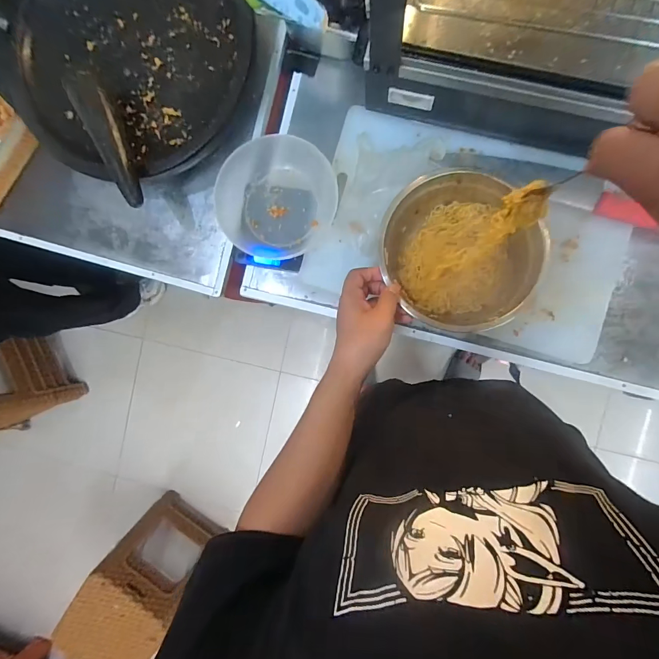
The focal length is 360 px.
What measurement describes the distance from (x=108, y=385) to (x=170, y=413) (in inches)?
10.80

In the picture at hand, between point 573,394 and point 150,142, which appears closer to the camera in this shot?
point 150,142

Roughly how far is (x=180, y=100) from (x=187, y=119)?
0.093ft

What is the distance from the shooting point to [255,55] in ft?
1.707

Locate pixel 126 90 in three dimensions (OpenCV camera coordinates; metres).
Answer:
(-0.306, -0.360, 0.545)

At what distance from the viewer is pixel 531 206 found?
0.289 meters

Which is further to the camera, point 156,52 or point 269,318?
point 269,318

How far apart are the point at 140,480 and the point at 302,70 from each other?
1744 mm

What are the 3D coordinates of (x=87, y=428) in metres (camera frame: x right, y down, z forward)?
(-1.053, 0.430, 1.579)

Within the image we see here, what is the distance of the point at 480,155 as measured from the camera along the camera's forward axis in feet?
1.780

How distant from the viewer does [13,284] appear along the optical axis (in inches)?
40.05

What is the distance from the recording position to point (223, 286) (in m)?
0.596

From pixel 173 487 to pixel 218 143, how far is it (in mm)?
1640

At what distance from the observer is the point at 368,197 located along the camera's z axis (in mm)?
523

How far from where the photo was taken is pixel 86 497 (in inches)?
65.13

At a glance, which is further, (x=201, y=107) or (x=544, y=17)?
(x=201, y=107)

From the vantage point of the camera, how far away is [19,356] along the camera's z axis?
1.244m

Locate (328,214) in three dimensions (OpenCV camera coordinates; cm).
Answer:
(-0.2, -17.3, 54.7)

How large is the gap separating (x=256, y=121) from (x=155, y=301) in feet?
3.594

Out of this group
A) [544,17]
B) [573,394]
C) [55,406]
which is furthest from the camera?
[55,406]

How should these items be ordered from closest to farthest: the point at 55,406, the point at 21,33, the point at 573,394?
the point at 21,33 < the point at 573,394 < the point at 55,406

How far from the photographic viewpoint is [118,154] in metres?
0.492

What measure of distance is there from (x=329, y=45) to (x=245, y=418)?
54.89 inches
